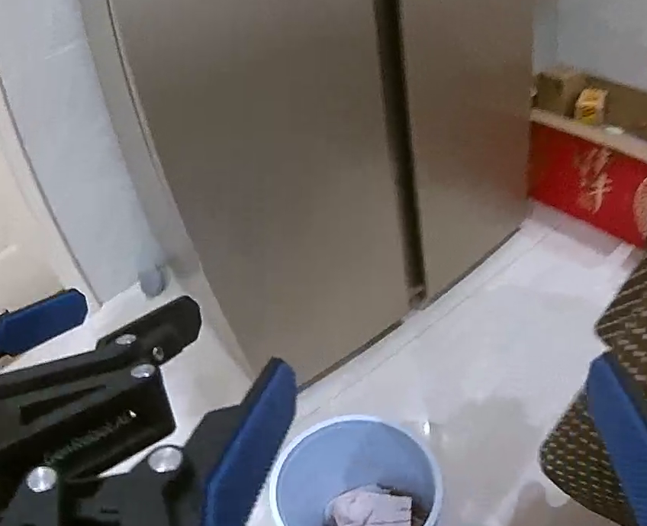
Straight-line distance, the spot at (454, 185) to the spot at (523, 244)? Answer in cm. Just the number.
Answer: 40.1
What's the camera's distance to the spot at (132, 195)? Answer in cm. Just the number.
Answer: 137.9
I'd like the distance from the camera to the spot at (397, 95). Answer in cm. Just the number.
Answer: 83.6
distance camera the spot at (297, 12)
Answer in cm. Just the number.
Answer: 64.1
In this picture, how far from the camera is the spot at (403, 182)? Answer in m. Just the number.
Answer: 0.968
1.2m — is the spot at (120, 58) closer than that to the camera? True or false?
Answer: true
